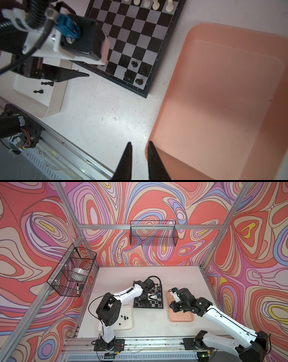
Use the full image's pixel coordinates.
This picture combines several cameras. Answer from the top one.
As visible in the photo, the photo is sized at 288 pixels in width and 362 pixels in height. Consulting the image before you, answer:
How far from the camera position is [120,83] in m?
0.24

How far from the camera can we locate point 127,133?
254 millimetres

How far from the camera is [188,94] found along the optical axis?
8.59 inches

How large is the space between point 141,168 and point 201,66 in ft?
0.84

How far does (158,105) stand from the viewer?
0.24m

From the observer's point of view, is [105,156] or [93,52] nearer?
[93,52]

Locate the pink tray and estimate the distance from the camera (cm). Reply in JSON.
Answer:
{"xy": [218, 93], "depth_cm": 20.3}

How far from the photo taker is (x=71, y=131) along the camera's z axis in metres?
0.30

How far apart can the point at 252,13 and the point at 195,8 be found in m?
0.10

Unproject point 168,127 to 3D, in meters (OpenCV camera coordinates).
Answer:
(0.066, 0.080, 0.226)

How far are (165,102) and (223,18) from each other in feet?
0.67

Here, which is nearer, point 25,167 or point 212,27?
point 212,27

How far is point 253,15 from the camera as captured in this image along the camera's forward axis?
19.7cm

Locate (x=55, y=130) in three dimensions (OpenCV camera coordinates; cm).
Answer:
(-26.7, 12.1, 32.1)

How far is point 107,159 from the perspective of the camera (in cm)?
26.6

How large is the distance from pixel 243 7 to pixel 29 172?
722 mm

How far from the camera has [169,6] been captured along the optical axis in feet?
0.70

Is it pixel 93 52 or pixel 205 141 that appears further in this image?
pixel 205 141

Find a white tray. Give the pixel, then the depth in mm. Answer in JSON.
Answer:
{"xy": [53, 105], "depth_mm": 290}
